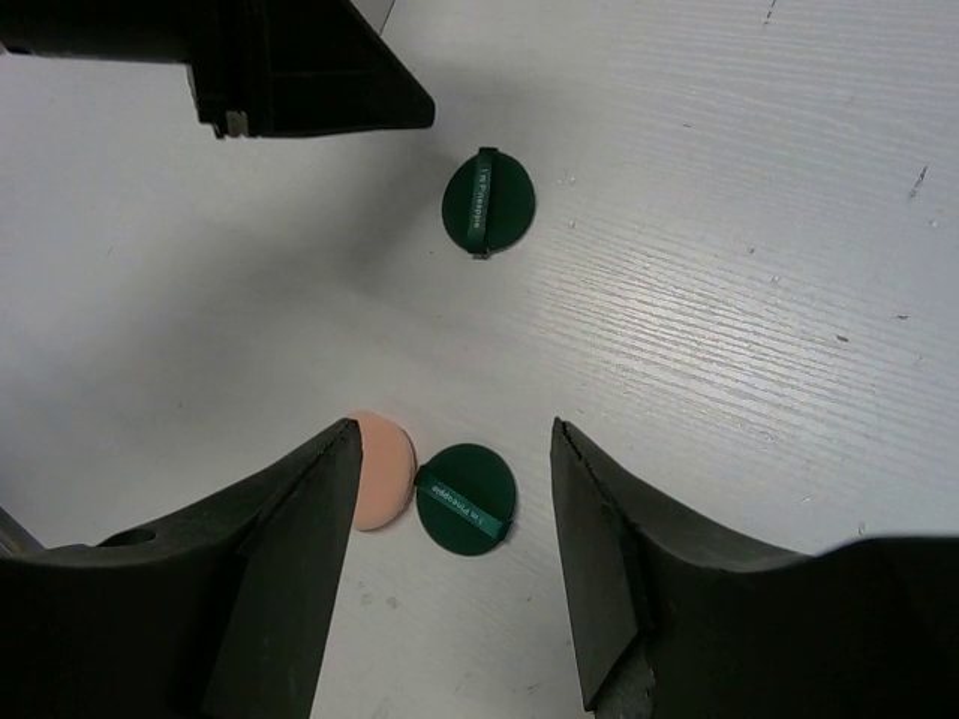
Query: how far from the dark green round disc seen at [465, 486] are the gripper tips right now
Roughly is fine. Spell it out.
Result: fourteen centimetres
